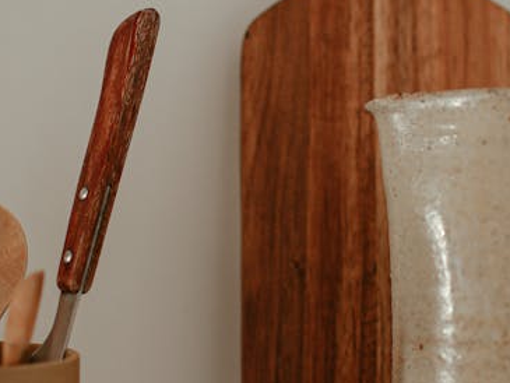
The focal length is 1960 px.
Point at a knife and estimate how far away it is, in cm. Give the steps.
Location: (102, 171)
Endpoints: (52, 358), (143, 10)
Size in pixels = √((143 − 52)² + (358 − 10)²) = 360 px
True size ≈ 16.3 cm
Distance = focal length × true size ÷ size in pixels = 1960 × 16.3 ÷ 360 = 88.7 cm
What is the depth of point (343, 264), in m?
0.991
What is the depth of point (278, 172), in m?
0.995
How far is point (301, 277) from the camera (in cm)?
99.0
